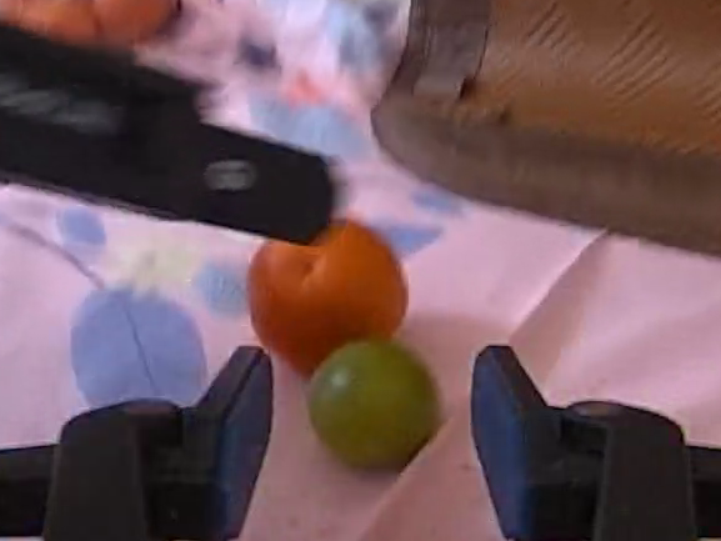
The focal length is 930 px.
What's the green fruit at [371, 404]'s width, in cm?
2.8 cm
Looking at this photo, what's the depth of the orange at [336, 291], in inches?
8.7 in
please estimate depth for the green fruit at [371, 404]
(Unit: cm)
19.6 cm
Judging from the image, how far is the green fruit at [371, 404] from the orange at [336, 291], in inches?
1.3 in
